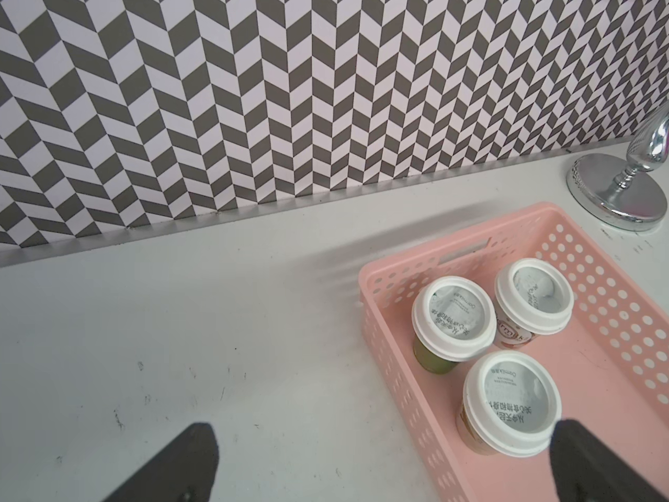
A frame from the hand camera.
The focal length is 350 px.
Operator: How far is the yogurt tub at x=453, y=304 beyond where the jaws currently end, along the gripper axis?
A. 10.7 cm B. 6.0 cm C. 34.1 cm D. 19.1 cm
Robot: D. 19.1 cm
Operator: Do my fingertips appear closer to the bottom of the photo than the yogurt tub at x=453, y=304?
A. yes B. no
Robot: A. yes
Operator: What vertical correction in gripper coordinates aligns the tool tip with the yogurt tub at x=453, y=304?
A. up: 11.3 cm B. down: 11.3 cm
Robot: B. down: 11.3 cm
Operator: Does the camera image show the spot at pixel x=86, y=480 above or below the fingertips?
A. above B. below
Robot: B. below
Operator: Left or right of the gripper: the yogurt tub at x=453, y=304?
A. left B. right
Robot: B. right
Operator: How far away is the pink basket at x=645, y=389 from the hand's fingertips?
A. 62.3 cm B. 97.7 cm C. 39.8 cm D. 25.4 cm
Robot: C. 39.8 cm
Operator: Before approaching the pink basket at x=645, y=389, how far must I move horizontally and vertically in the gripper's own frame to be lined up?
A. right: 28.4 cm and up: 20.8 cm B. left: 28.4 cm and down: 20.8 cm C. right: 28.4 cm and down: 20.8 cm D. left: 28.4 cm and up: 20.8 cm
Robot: C. right: 28.4 cm and down: 20.8 cm
